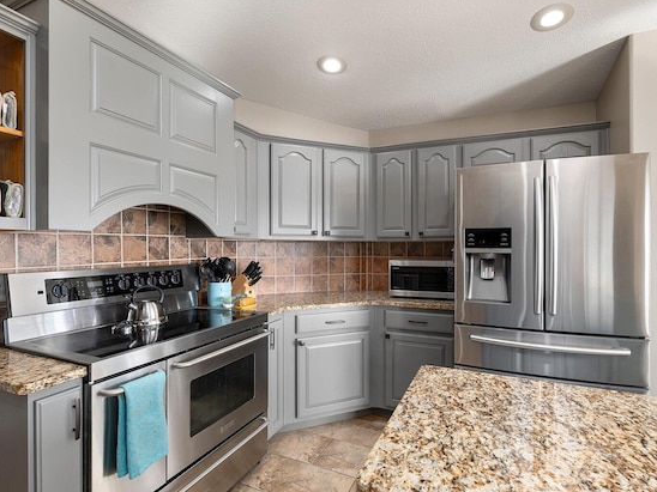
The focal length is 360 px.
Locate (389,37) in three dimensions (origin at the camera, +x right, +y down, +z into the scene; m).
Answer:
(0.33, -1.13, 1.96)

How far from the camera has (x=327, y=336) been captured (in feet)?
8.54

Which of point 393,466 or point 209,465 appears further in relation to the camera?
point 209,465

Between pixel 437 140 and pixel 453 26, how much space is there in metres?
1.07

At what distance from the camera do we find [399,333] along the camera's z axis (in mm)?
2648

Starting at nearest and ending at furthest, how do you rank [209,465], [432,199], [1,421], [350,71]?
[1,421], [209,465], [350,71], [432,199]

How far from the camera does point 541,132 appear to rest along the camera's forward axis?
2.54 metres

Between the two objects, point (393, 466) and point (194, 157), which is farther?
point (194, 157)

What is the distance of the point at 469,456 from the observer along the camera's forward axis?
67cm

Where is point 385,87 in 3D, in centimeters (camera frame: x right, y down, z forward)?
(41, -112, 256)

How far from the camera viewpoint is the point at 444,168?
2.83 meters

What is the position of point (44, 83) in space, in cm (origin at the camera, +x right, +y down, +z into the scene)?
(-106, -61, 141)

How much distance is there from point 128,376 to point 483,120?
3.05 meters

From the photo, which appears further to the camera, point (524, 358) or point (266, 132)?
point (266, 132)

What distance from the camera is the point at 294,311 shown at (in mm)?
2499

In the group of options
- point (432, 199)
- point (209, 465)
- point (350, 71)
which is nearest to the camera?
point (209, 465)

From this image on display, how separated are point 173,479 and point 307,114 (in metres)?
2.65

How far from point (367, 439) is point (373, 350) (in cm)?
61

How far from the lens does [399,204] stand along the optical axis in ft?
9.83

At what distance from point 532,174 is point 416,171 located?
105 centimetres

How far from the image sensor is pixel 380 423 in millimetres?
2671

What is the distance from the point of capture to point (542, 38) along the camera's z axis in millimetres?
1929

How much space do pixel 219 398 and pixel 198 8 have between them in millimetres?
1887
